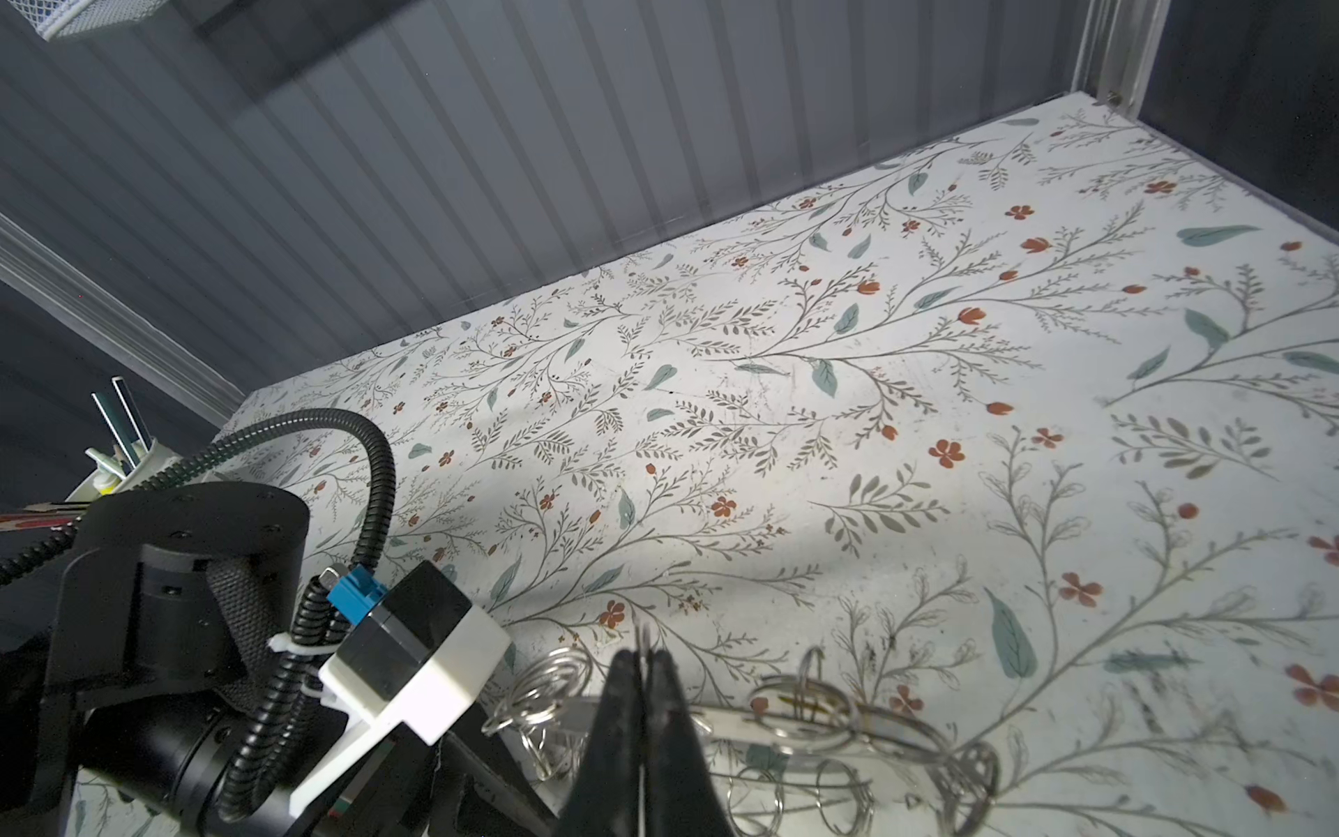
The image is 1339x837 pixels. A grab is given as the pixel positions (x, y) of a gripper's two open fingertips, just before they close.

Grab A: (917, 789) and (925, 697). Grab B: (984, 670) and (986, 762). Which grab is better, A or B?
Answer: A

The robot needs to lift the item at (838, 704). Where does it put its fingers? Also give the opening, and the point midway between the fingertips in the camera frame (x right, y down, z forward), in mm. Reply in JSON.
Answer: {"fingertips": [[861, 764], [877, 679]], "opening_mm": 32, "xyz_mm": [96, 125, 200]}

